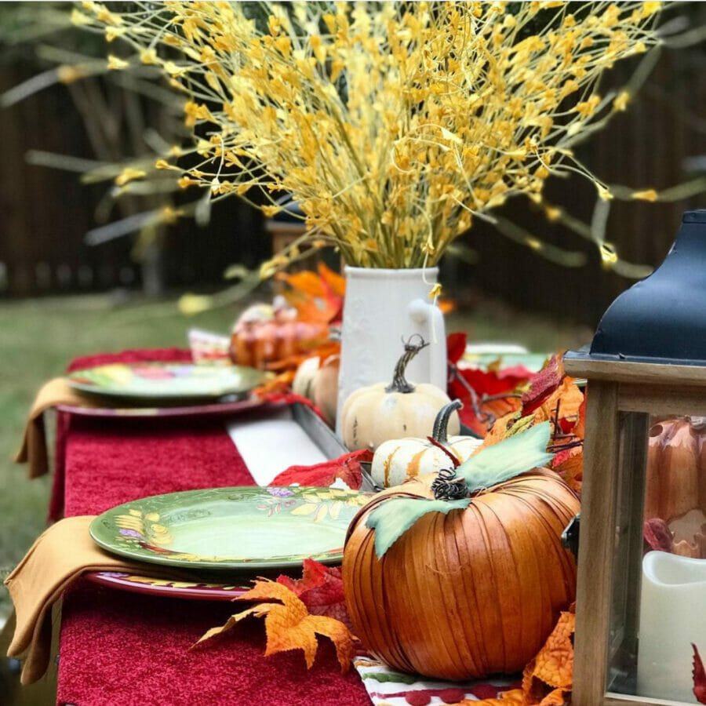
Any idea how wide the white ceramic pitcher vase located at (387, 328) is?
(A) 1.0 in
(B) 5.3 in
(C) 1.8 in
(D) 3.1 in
B
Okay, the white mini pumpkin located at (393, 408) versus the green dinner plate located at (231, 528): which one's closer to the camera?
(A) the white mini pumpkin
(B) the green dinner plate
B
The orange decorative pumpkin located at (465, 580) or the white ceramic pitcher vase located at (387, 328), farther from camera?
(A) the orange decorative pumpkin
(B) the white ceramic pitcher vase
B
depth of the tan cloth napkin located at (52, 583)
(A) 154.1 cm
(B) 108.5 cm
A
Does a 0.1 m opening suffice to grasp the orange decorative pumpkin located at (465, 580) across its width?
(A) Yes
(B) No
B
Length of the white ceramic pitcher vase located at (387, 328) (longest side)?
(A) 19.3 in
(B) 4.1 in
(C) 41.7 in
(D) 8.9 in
D
